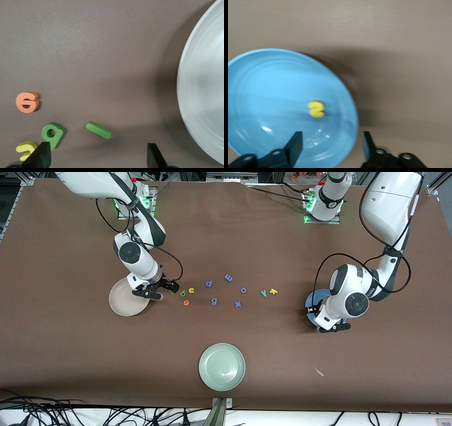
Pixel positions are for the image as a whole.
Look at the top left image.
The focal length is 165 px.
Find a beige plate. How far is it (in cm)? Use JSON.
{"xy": [212, 90], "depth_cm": 18.0}
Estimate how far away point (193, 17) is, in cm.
17.3
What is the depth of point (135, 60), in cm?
18.6
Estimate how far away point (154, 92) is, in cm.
18.9
